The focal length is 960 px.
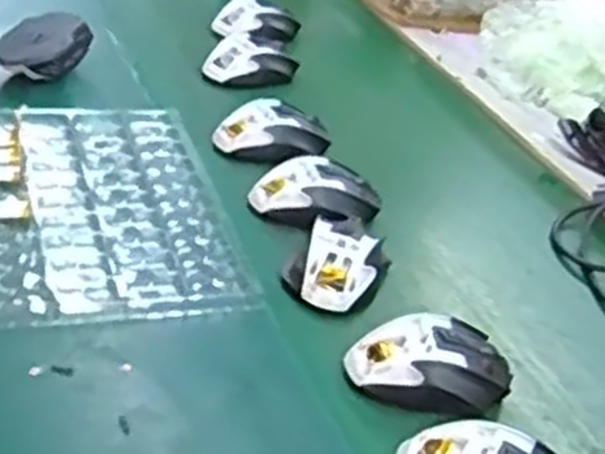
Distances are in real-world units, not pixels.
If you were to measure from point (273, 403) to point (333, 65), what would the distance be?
95.1cm

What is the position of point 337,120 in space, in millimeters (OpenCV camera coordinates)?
(55, -166, 1493)

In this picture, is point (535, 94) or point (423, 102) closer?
point (535, 94)

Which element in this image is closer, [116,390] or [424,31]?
[116,390]

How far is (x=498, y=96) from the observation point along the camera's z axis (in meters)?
1.151

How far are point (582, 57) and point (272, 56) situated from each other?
41.0 cm

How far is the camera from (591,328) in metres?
0.795

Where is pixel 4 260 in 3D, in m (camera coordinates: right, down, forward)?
(-0.219, 0.025, 0.702)

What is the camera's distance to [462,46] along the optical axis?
1284mm

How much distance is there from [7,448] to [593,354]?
463 mm

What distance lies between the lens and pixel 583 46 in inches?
45.60

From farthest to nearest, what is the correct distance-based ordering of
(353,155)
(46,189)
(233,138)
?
(353,155), (233,138), (46,189)

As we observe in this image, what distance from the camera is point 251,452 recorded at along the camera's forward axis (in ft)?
1.917

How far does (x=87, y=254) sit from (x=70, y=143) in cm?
16.1

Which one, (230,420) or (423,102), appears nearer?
(230,420)

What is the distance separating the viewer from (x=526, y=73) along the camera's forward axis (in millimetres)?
1179

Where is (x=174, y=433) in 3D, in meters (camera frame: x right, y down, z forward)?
(-0.078, 0.127, 0.584)

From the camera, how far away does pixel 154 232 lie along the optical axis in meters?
0.765

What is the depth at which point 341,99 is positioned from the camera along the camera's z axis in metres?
1.485

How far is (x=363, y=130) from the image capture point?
145.6cm

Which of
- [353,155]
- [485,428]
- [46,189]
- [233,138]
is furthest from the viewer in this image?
[353,155]

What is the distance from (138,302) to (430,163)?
76.9cm

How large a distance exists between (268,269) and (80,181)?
0.610 ft
